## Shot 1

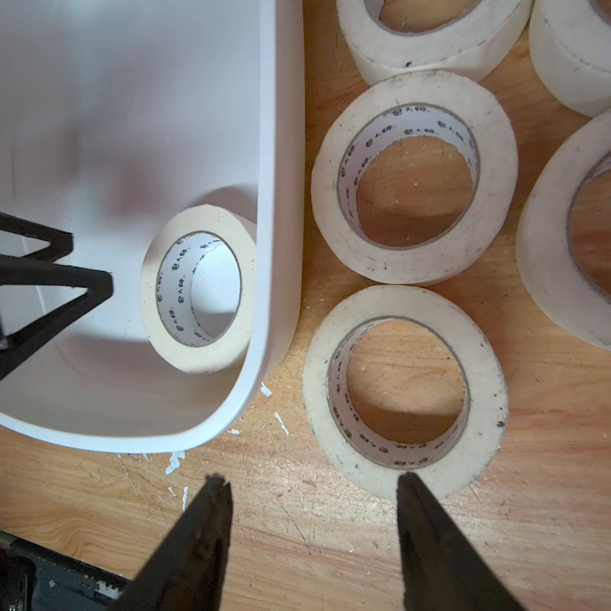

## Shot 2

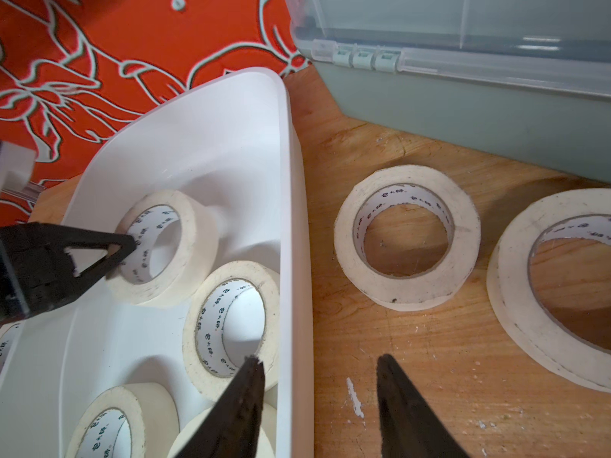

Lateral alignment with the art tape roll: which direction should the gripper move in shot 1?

right

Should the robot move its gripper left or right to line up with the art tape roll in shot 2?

right

